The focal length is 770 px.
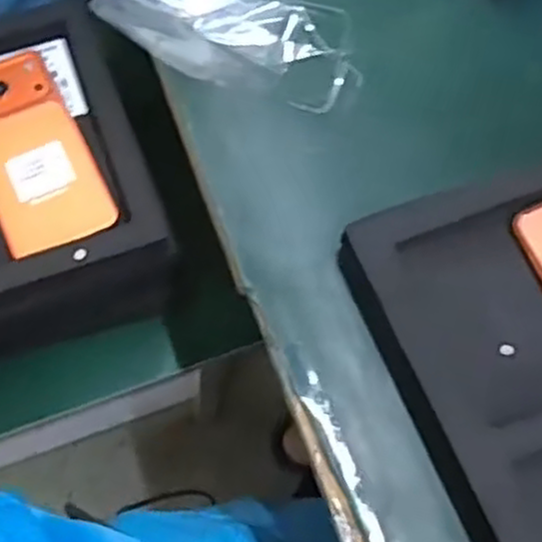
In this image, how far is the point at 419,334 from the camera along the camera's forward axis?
399 millimetres

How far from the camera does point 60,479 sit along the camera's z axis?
1079 millimetres

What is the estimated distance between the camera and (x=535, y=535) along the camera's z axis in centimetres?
36.4

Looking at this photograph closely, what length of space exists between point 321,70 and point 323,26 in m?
0.036

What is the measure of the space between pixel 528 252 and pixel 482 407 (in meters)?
0.091

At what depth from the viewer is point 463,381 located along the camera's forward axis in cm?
39.4

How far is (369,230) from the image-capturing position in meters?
0.412

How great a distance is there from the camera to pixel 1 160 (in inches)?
20.97

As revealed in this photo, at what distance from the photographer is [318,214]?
0.429 m

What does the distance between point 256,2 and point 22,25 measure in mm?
190

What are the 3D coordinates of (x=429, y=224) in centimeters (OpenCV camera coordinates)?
(8.3, -2.6, 41.9)

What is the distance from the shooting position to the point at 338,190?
1.426ft

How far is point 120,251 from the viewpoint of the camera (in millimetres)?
517

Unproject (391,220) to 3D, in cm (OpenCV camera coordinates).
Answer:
(6.3, -2.8, 41.5)

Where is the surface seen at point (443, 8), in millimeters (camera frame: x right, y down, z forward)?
(109, -169, 492)
